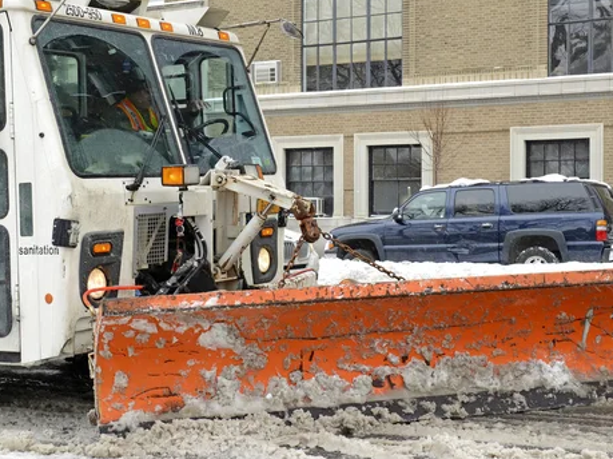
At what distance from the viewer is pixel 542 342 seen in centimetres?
612

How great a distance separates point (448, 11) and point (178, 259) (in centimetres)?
1968

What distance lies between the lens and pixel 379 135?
25.5 meters

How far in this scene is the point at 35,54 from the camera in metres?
5.89

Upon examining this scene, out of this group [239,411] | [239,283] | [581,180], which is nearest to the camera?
[239,411]

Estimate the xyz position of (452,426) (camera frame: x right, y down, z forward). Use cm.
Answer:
(84, 114, 581)

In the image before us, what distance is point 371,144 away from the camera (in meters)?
25.7

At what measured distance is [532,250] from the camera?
51.9 ft

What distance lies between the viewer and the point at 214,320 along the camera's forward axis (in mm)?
5494

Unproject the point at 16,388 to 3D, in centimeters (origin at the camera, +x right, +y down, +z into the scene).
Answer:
(-218, 120, 756)

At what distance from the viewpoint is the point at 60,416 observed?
256 inches

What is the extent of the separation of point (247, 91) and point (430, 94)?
58.2 ft

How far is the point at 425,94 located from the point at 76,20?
19.2m

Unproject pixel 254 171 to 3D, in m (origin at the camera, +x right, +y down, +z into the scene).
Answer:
(-0.36, -0.40, 6.87)

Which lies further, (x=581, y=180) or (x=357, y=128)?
(x=357, y=128)

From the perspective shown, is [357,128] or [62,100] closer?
[62,100]

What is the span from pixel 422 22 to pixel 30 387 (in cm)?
1928

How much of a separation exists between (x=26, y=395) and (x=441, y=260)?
1064cm

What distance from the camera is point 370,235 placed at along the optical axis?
1768 cm

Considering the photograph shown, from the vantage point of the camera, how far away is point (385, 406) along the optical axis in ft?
19.0

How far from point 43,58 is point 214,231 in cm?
150

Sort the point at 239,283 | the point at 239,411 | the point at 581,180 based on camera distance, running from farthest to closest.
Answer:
1. the point at 581,180
2. the point at 239,283
3. the point at 239,411
